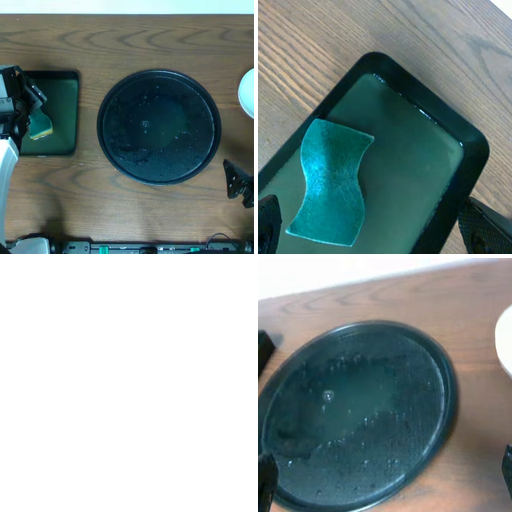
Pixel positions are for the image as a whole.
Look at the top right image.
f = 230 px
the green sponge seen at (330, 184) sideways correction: Left 4 centimeters.
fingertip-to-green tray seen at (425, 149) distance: 20 centimeters.
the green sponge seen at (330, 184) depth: 22 centimeters.
